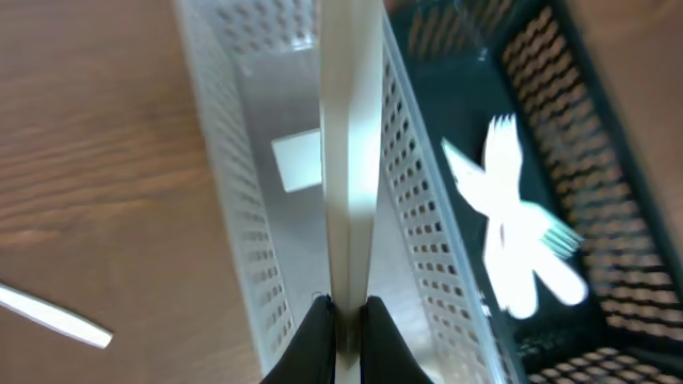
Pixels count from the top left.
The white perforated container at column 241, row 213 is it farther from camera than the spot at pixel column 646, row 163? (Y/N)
N.
